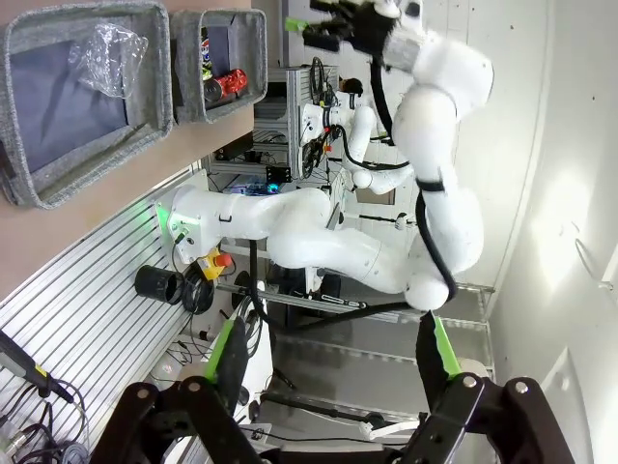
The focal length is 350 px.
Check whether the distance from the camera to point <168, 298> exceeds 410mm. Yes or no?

Yes.

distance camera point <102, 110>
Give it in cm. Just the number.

43.3

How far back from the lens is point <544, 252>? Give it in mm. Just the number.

2616

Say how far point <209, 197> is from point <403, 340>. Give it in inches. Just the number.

114.3

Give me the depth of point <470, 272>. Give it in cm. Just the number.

382.2

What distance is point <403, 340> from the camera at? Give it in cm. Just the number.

329.3

